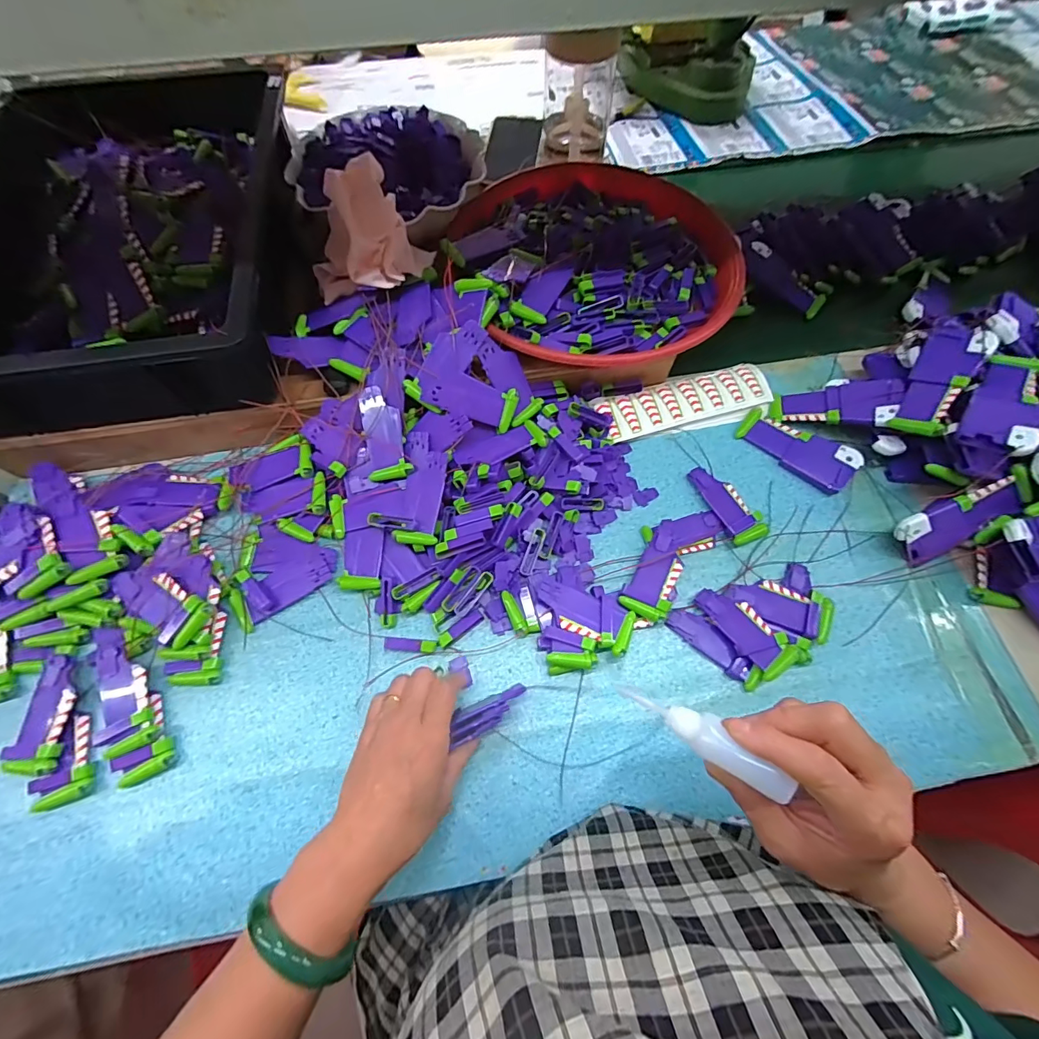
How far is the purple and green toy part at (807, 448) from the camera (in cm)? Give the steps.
Edge pixels: (742, 422), (853, 477)
Physical size ≈ 13.2 cm
Apparent size = sqrt((853 - 742)^2 + (477 - 422)^2) = 124 px
Focal length ≈ 460 px
Distance = focal length * physical size / apparent size = 460 * 13.2 / 124 = 49.0 cm
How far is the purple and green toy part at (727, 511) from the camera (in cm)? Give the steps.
Edge pixels: (691, 470), (756, 540)
Physical size ≈ 9.7 cm
Apparent size = sqrt((756 - 691)^2 + (540 - 470)^2) = 96 px
Distance = focal length * physical size / apparent size = 460 * 9.7 / 96 = 46.5 cm
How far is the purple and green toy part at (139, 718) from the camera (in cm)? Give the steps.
Edge pixels: (101, 630), (145, 782)
Physical size ≈ 13.3 cm
Apparent size = sqrt((145 - 101)^2 + (782 - 630)^2) = 158 px
Distance = focal length * physical size / apparent size = 460 * 13.3 / 158 = 38.7 cm
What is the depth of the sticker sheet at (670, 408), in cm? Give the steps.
Edge pixels: (597, 412), (766, 377)
Physical size ≈ 19.1 cm
Apparent size = sqrt((766 - 597)^2 + (412 - 377)^2) = 173 px
Distance = focal length * physical size / apparent size = 460 * 19.1 / 173 = 50.8 cm
